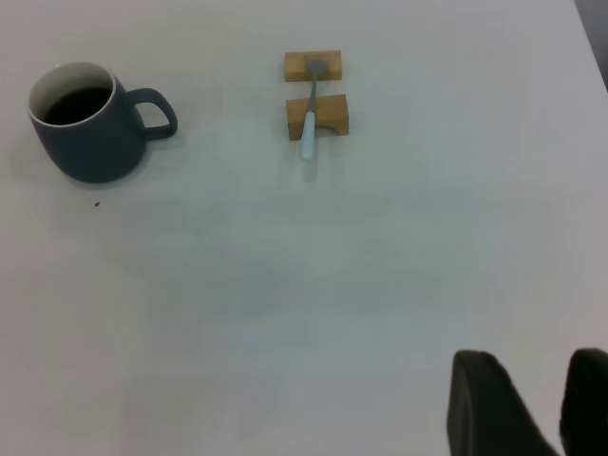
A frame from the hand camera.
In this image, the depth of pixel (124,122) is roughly 53.1 cm.
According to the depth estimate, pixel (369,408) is 45.2 cm from the camera.
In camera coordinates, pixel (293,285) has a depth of 50.7 cm.
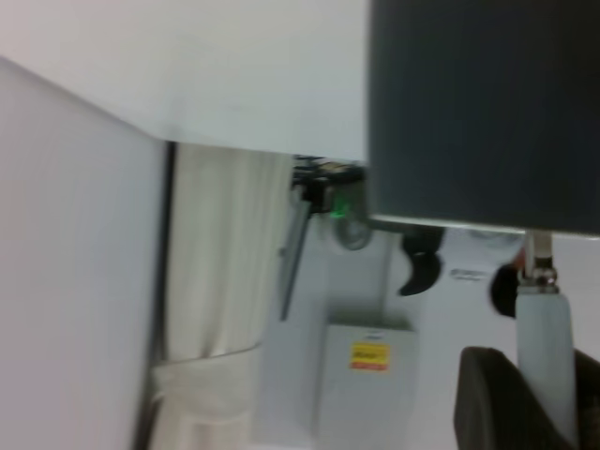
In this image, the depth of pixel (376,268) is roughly 365.0 cm.
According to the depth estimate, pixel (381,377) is 365.0 cm from the camera.
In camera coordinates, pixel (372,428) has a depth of 365.5 cm.
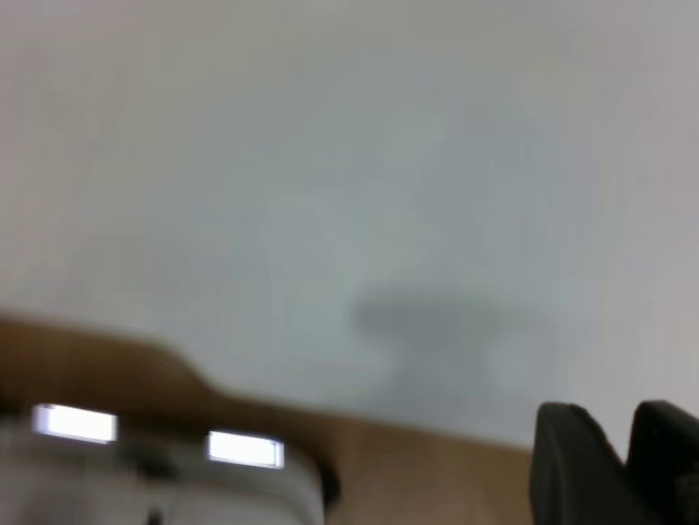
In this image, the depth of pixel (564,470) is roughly 10.0 cm.
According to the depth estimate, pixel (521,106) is 47.0 cm from the camera.
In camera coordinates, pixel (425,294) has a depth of 46.8 cm.
